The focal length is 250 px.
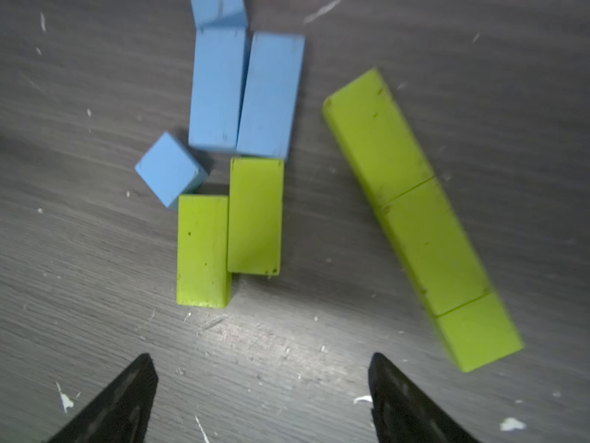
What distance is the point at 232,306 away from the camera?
15.0cm

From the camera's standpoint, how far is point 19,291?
0.506 ft

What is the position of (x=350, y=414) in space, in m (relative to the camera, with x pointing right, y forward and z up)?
(0.031, 0.149, -0.105)

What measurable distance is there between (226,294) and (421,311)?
0.11 metres

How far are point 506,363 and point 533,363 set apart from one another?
0.48 inches

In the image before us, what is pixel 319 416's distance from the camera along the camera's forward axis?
0.490ft

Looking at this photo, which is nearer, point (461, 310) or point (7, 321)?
point (461, 310)

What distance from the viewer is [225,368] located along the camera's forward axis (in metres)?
0.15

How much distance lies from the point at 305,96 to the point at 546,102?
4.76 inches

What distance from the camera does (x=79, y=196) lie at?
0.15 meters

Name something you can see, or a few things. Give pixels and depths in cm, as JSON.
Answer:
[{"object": "blue cube", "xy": [171, 169], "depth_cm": 13.6}]

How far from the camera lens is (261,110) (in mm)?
135

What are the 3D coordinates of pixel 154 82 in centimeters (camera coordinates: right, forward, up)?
(-9.0, 14.8, 8.2)

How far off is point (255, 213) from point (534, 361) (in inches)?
6.40

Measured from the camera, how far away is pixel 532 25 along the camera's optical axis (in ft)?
0.46

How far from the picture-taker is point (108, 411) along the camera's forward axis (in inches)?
2.42

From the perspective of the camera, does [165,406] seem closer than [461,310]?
No
